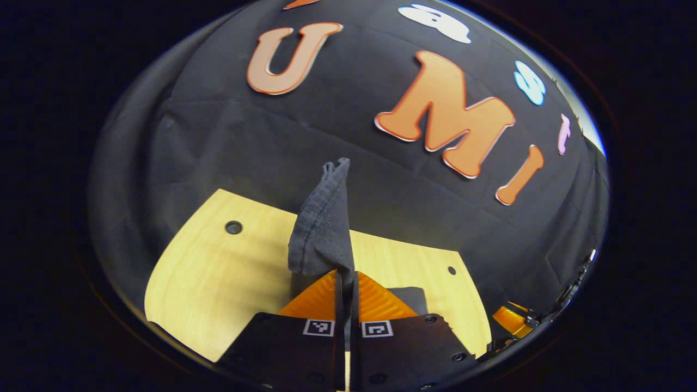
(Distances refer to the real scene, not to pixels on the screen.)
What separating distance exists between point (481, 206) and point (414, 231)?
0.309 m

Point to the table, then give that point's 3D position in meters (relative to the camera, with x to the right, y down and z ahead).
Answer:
[218, 283], at (-0.303, 0.224, 0.276)

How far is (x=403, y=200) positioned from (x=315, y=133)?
0.355 meters

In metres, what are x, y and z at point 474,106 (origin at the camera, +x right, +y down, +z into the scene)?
(0.352, -0.294, 0.324)

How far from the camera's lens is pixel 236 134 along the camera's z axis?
0.420 metres

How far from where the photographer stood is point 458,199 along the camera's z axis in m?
0.527

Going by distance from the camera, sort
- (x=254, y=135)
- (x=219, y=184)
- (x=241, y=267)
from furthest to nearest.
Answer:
(x=219, y=184) > (x=254, y=135) > (x=241, y=267)

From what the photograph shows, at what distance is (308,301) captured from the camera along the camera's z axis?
0.296 feet

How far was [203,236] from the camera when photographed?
356 mm

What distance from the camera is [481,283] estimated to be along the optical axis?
2.728ft

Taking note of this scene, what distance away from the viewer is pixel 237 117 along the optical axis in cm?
38.8

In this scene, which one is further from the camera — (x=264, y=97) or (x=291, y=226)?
(x=291, y=226)

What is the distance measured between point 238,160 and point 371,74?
1.599 feet

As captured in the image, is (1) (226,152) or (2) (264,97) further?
(1) (226,152)

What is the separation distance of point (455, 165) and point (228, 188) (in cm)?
77.3

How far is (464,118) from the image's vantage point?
1.159ft

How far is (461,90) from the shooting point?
0.299 metres

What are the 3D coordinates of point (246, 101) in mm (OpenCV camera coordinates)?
(-286, -314, 359)
